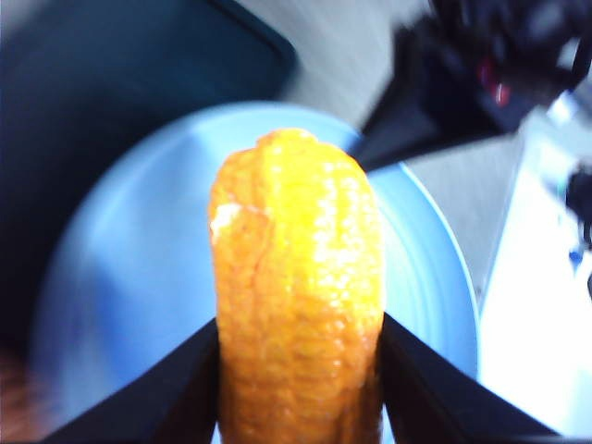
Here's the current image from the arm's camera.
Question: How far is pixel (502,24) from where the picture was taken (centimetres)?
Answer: 16.0

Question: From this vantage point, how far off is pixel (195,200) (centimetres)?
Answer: 22.2

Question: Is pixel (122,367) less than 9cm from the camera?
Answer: no

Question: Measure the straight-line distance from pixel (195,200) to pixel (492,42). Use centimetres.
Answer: 15.4

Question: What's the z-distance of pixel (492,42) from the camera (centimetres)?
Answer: 16.6

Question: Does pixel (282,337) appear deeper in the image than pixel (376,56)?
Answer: no

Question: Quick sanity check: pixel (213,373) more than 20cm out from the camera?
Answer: no

